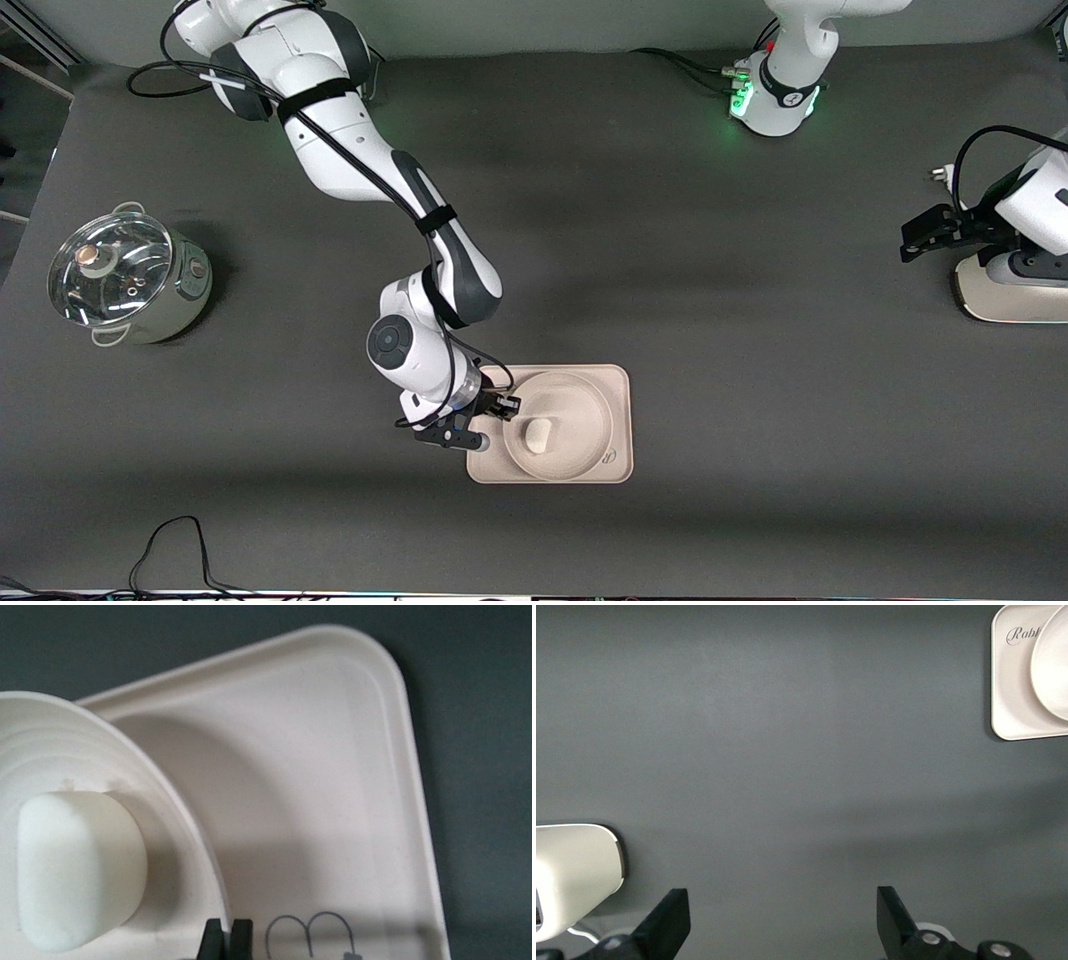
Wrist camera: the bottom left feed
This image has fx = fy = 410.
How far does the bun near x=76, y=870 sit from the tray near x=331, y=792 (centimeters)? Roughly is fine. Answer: 10
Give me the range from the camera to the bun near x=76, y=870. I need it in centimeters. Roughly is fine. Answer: 15
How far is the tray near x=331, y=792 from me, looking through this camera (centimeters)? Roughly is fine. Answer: 17
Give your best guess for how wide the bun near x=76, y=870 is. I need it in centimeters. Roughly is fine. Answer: 5
